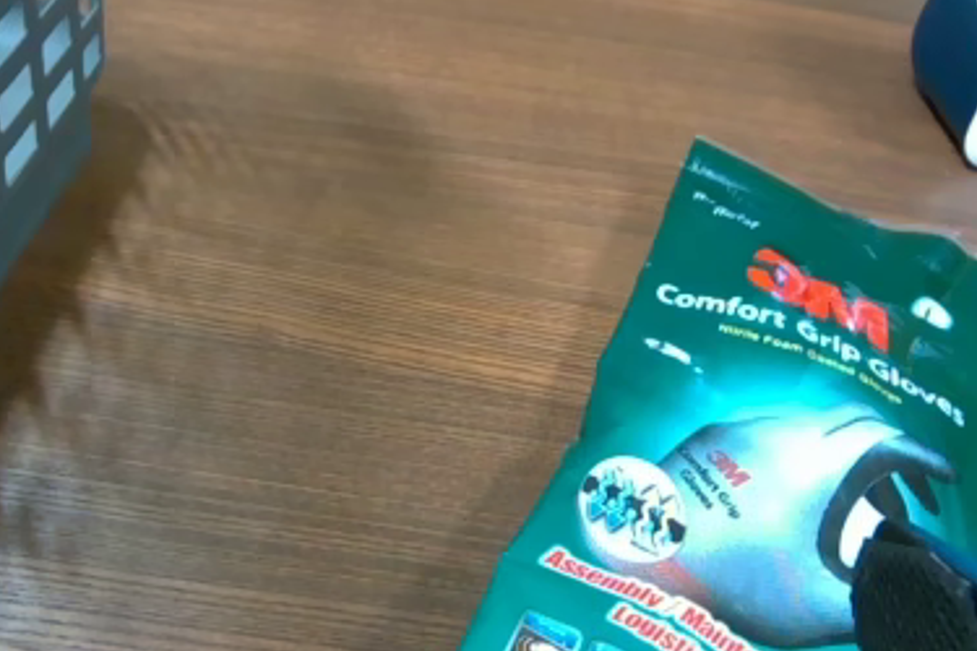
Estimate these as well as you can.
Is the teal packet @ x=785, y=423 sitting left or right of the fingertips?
right
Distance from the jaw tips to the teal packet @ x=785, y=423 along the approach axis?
about 15.2 cm
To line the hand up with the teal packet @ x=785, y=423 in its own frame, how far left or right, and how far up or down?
11.6 cm to the right and 9.1 cm down
